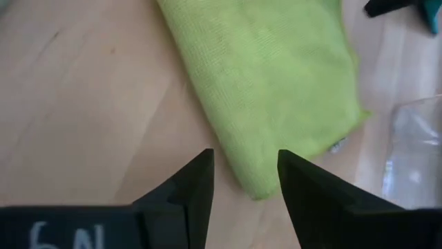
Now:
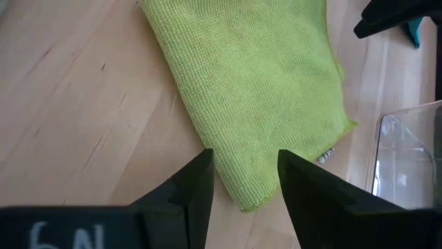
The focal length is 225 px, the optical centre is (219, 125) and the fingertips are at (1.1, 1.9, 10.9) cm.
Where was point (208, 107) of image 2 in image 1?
[219, 92]
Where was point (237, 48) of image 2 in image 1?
[249, 32]
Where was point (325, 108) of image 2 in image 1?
[337, 96]
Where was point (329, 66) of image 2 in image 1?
[342, 52]
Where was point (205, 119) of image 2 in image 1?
[216, 105]
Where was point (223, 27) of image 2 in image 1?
[235, 10]
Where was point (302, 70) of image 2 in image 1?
[315, 56]
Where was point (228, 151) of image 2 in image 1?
[239, 138]
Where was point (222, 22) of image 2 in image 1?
[234, 5]
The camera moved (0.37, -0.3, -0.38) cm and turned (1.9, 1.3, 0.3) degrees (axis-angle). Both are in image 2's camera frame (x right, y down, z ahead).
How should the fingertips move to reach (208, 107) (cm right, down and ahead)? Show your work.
Same point in image 1: (219, 92)
Lens distortion: small
With the camera's turn undone = (219, 92) rotated by (-1.9, -1.3, -0.3) degrees = (214, 100)
Shift in y = 100 - 107 = -7 px, too small to triangulate
Estimated depth ≈ 13.2 cm
Right of the camera = (x - centre x) × depth / focal length = (208 - 219) × 13.2 / 225 = -0.6 cm
Down from the camera = (y - centre y) × depth / focal length = (107 - 125) × 13.2 / 225 = -1.1 cm
From the fingertips = (right, down, depth) - fingertips = (-0.6, -1.1, 13.2) - (1.1, 1.9, 10.9) = (-1.7, -3.0, 2.3) cm
Between the fingers? no
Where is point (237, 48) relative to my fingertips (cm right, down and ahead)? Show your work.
Same point in image 1: (249, 32)
Lens distortion: small
With the camera's turn undone = (249, 32) rotated by (-1.9, -1.3, -0.3) degrees = (243, 41)
Shift in y = 41 - 48 = -7 px, too small to triangulate
Estimated depth ≈ 15.1 cm
Right of the camera = (x - centre x) × depth / focal length = (237 - 219) × 15.1 / 225 = 1.2 cm
Down from the camera = (y - centre y) × depth / focal length = (48 - 125) × 15.1 / 225 = -5.2 cm
From the fingertips = (right, down, depth) - fingertips = (1.2, -5.2, 15.1) - (1.1, 1.9, 10.9) = (0.1, -7.1, 4.2) cm
Between the fingers? no
